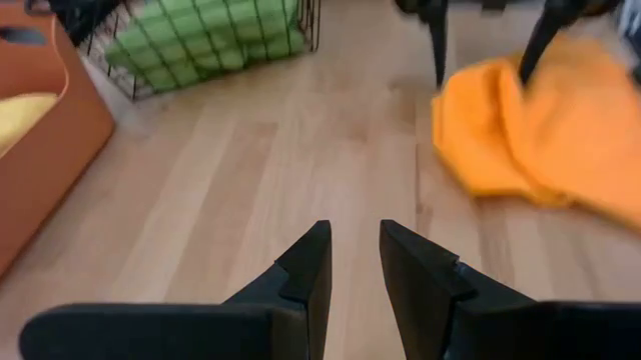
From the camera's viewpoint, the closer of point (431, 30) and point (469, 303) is point (469, 303).
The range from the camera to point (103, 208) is 12.1in.
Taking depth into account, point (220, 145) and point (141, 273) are 5.6in apart.
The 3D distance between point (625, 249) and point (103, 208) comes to 17.4in.
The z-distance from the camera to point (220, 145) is 13.4in.
